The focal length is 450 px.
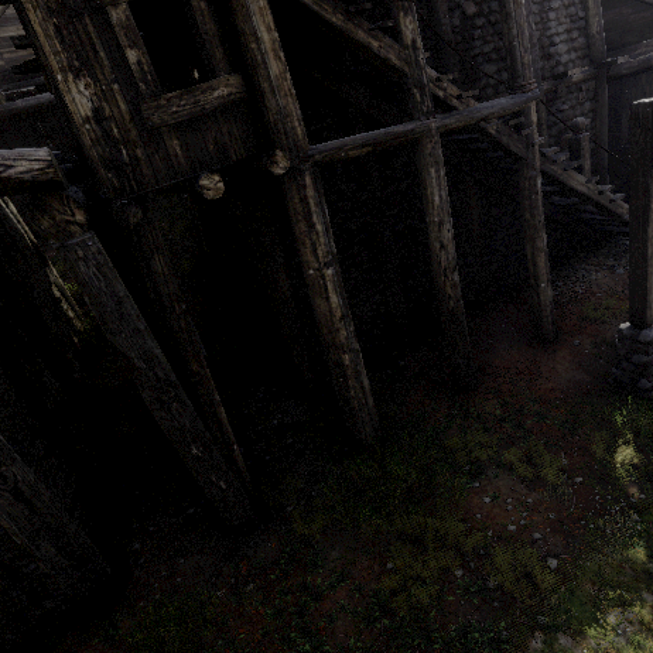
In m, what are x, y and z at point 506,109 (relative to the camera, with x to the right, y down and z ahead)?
(3.19, -3.81, 7.60)

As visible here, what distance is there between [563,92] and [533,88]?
4.32m

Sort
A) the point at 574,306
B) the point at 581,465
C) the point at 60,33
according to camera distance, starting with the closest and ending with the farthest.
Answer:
the point at 60,33
the point at 581,465
the point at 574,306

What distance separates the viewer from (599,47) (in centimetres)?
1080

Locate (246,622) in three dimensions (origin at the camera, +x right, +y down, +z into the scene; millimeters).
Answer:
(-943, 3641, 5754)

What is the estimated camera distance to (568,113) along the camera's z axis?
1111 centimetres

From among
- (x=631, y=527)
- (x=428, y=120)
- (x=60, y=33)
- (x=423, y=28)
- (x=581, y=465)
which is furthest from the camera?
(x=423, y=28)

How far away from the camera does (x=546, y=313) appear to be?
9.30 metres

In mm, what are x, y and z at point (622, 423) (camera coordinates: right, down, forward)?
(4756, 1542, 6832)

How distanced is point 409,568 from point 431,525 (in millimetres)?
718

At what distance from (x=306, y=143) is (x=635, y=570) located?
675 cm

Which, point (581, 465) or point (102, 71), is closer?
point (102, 71)

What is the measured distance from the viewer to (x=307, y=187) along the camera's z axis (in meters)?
6.47

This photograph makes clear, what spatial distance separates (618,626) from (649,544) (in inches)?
40.7

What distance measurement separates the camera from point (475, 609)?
202 inches

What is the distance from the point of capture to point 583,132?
8.63 m

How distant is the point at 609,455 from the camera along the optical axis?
646cm

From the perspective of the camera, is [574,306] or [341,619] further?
[574,306]

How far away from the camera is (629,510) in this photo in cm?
570

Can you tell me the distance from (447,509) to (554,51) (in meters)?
10.8

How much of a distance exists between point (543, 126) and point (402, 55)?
19.3 feet

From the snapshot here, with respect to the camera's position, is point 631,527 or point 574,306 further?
point 574,306

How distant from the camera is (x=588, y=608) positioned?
4.75 m
